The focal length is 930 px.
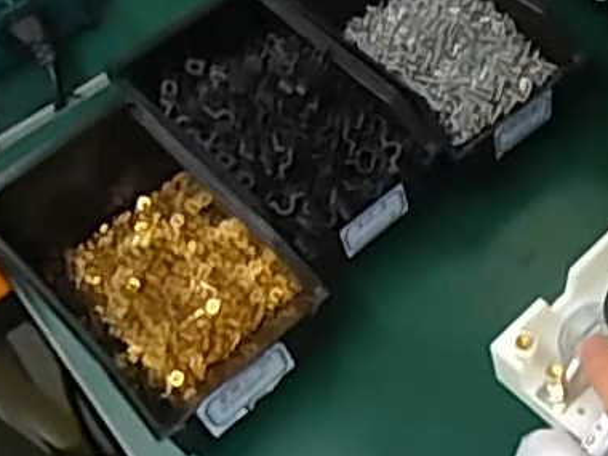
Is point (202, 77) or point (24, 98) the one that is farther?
point (24, 98)

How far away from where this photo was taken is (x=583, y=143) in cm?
52.7

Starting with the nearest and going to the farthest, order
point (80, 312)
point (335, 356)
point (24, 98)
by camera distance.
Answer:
point (335, 356)
point (80, 312)
point (24, 98)

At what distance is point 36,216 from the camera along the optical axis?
0.587 m

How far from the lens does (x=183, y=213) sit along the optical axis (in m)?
0.558

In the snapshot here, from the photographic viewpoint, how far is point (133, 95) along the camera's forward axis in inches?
21.12

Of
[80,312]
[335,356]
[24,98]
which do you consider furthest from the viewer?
[24,98]

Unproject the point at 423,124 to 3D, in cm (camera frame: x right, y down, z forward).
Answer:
(6.4, -5.6, 50.0)

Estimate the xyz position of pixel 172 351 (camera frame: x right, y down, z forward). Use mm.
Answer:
(-66, 64, 508)

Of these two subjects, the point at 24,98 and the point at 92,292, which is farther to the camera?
the point at 24,98

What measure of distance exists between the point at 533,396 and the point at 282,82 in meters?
0.278

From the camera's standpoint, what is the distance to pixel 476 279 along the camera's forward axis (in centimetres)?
50.9

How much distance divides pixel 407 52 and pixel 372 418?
0.212m

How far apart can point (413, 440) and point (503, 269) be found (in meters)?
0.108

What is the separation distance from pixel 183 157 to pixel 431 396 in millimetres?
182

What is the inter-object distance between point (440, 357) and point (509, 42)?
0.191 meters

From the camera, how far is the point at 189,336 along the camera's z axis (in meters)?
0.507

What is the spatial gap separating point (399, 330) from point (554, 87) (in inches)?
6.57

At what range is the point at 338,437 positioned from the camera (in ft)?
1.563

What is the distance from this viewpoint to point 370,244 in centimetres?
50.9

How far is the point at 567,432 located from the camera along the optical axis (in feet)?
0.970

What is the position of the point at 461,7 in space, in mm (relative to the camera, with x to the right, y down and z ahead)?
(95, -134, 555)
